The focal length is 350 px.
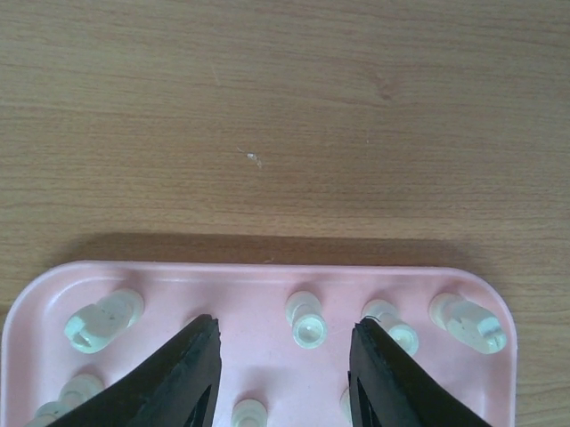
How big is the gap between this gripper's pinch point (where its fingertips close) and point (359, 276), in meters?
0.072

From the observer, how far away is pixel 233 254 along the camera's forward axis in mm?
161

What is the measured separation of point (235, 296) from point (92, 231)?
0.235ft

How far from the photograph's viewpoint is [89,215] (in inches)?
6.20

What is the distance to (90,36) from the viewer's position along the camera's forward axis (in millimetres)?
156

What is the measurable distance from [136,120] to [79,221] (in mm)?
53

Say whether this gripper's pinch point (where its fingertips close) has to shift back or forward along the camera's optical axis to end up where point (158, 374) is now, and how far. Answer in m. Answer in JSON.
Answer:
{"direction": "back", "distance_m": 0.033}

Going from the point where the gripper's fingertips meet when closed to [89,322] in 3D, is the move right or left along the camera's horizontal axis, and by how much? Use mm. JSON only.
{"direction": "left", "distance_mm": 70}

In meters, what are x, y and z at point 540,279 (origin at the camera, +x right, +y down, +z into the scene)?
(0.124, 0.033, 0.168)

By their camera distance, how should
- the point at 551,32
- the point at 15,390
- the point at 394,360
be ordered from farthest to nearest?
the point at 551,32
the point at 15,390
the point at 394,360

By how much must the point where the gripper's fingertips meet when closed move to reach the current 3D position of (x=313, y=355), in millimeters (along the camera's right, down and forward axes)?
(12, 32, 65)

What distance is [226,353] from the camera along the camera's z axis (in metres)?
0.159

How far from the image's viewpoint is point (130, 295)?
150mm

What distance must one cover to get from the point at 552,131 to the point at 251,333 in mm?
173

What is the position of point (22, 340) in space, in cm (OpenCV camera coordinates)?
(-11.3, 5.5, 14.8)

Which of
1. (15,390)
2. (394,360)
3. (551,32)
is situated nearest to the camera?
(394,360)

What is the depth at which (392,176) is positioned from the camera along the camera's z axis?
164 millimetres

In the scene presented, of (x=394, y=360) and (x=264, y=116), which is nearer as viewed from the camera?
(x=394, y=360)

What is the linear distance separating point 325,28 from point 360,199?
8.2cm

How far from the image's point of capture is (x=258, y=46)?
0.160 meters

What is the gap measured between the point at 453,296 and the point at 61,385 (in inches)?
7.13

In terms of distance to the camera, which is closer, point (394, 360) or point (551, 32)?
point (394, 360)

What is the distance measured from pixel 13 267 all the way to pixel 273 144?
0.428 ft

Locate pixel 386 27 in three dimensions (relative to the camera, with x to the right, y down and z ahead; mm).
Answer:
(47, -87, 163)

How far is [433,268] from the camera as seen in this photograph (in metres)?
0.151

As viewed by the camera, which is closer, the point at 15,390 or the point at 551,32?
the point at 15,390

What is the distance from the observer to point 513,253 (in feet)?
0.550
